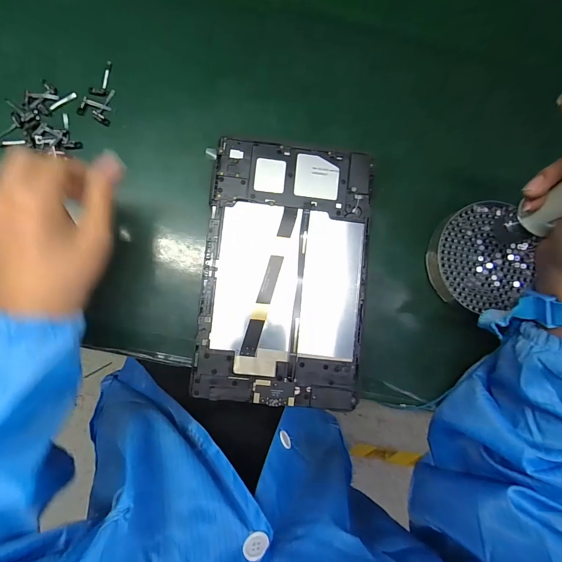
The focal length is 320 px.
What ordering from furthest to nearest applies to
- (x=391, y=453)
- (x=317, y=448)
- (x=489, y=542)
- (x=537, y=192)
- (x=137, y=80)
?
1. (x=391, y=453)
2. (x=317, y=448)
3. (x=137, y=80)
4. (x=489, y=542)
5. (x=537, y=192)

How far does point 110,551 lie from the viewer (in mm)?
192

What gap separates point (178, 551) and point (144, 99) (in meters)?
0.40

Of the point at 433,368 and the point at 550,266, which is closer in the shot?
the point at 550,266

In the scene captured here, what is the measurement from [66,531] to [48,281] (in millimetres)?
224

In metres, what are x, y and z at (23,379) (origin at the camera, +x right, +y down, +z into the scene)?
(-0.166, 0.064, 0.199)

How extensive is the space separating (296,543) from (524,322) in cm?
25.0

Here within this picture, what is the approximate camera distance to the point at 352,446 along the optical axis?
3.468ft

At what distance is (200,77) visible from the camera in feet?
1.08

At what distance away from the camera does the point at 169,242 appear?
1.041 ft

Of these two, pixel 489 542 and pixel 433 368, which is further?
pixel 433 368

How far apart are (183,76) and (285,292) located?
0.24m

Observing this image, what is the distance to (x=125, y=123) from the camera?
0.32 m

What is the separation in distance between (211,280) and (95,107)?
212 mm

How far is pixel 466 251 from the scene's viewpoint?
1.118 ft

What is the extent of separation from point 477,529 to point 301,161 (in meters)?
0.35

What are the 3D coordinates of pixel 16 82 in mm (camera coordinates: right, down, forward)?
(-265, -199, 310)

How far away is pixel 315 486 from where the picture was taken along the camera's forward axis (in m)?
0.33

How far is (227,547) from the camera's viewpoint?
0.23m

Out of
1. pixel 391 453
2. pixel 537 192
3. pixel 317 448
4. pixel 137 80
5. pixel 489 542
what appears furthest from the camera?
pixel 391 453

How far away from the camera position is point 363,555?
25.4 cm

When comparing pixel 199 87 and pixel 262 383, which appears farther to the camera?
pixel 199 87

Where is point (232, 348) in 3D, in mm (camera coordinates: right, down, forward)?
(-45, 61, 292)
